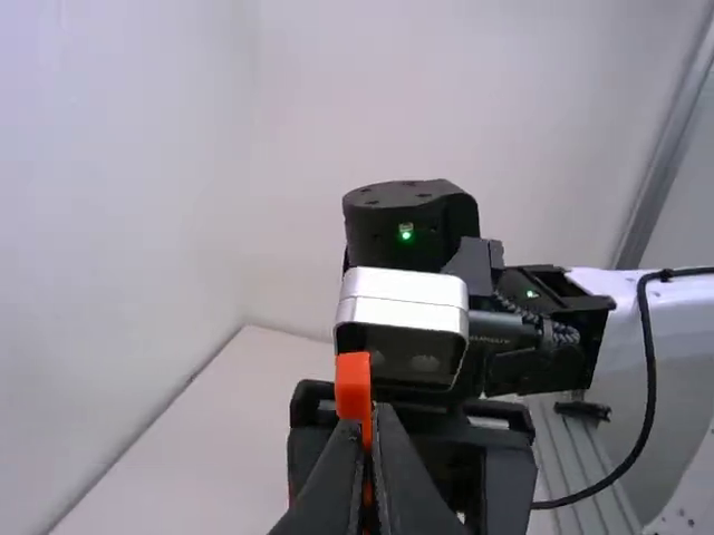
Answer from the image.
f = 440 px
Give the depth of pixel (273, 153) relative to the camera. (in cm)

92.5 centimetres

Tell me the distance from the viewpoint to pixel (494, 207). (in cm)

88.1 centimetres

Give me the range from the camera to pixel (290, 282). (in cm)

103.0 centimetres

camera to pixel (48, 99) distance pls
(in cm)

45.4 centimetres

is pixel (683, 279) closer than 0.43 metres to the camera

Yes

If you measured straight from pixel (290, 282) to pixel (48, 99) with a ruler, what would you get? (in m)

0.631 metres

